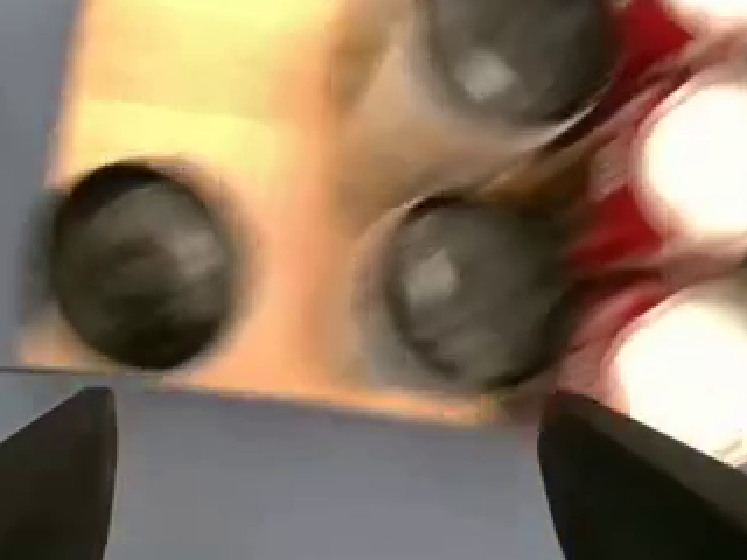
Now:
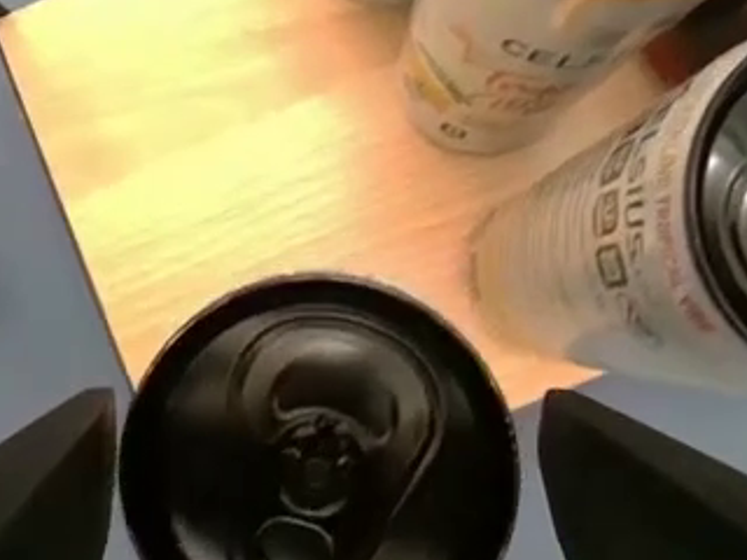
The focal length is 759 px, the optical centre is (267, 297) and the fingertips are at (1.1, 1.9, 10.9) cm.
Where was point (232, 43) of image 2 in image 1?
[244, 59]
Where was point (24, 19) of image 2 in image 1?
out of view
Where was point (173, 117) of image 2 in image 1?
[179, 82]
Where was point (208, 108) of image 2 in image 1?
[209, 89]
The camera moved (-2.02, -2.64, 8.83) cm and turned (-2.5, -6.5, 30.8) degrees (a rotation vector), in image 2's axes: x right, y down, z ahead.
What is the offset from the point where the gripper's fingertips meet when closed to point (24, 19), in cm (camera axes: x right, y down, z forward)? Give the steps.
In image 1: out of view, so can't triangulate
Depth ≈ 26.9 cm
Right of the camera = (x − centre x) × depth / focal length = (24 − 267) × 26.9 / 759 = -8.6 cm
Down from the camera = (y − centre y) × depth / focal length = (19 − 297) × 26.9 / 759 = -9.9 cm
Offset = (right, down, depth) − fingertips = (-8.6, -9.9, 26.9) − (1.1, 1.9, 10.9) = (-9.7, -11.8, 16.0) cm
Between the fingers? no
